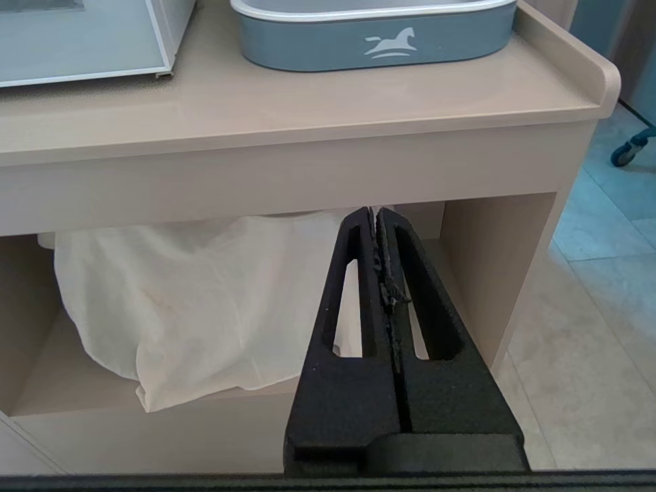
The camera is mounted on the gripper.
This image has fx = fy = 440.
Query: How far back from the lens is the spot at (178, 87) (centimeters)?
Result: 47.1 cm or so.
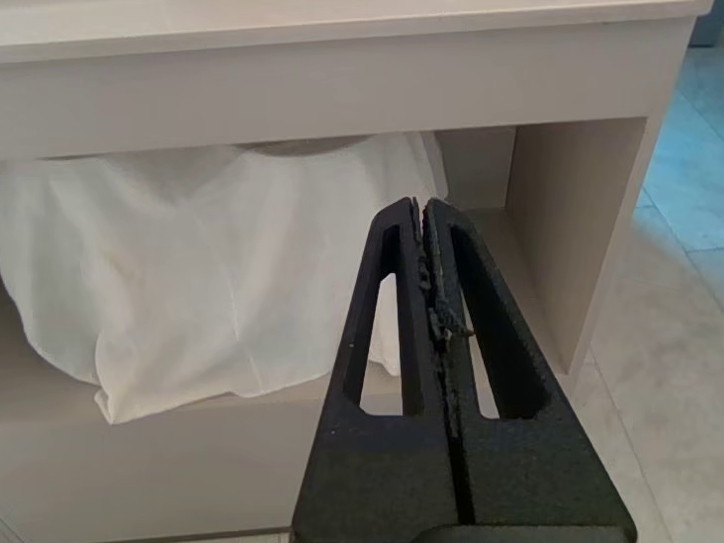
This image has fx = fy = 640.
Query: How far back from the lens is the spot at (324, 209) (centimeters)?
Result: 69.1 cm or so.
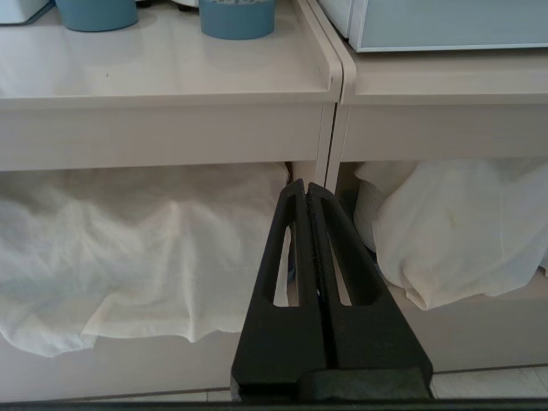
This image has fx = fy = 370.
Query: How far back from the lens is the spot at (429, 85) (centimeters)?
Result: 46.2 cm or so.
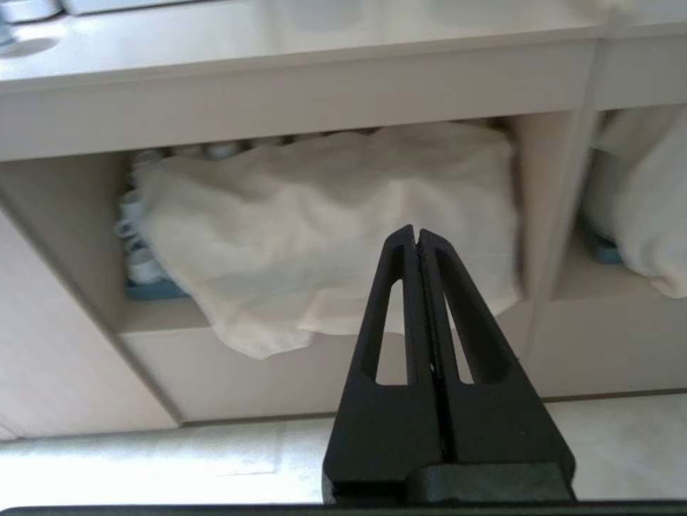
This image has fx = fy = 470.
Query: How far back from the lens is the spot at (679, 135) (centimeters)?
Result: 70.1 cm or so.
